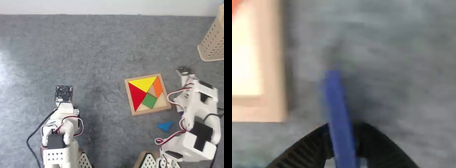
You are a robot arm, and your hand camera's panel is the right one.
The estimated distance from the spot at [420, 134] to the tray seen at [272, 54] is 8.6 centimetres.
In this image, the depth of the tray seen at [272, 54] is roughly 10.2 centimetres.
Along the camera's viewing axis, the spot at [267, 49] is 10.2 centimetres out.
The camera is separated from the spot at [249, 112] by 11.2 centimetres.
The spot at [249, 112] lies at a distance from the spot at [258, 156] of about 3.5 centimetres.
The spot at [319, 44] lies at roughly 10.5 centimetres from the camera.
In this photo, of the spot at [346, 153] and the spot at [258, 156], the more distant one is the spot at [258, 156].
